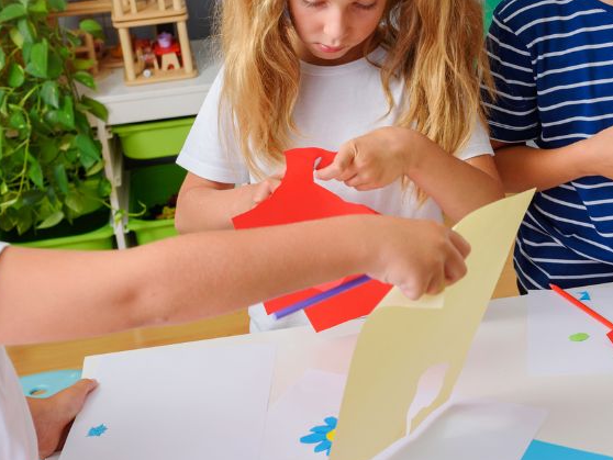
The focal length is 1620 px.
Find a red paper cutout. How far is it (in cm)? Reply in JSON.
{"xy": [312, 209], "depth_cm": 152.9}
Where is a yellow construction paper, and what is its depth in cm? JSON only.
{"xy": [419, 345], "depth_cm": 133.3}
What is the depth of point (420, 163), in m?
1.64
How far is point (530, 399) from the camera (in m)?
1.46
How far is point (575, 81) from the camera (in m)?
1.78
